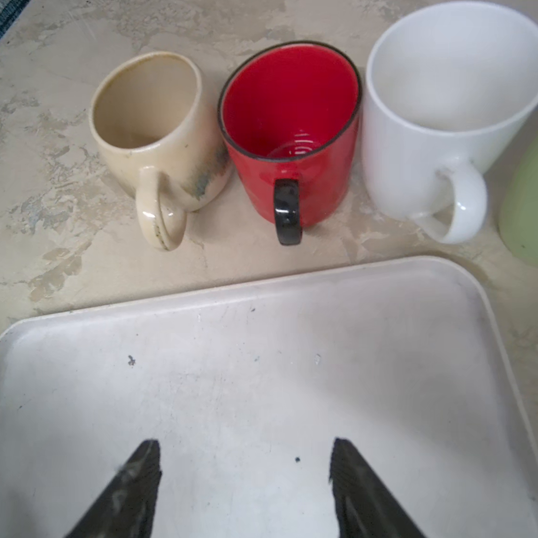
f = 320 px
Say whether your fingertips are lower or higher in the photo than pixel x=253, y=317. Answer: lower
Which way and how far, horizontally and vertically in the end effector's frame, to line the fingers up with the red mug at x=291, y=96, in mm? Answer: right by 37 mm; up by 93 mm
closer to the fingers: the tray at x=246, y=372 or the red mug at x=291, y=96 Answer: the tray
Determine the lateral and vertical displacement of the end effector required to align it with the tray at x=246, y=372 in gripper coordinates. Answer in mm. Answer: right by 3 mm; down by 73 mm
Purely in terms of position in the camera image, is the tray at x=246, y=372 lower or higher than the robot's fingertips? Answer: higher
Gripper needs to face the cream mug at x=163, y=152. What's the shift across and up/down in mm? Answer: left by 52 mm; up by 61 mm
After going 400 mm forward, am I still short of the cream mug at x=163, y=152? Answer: no
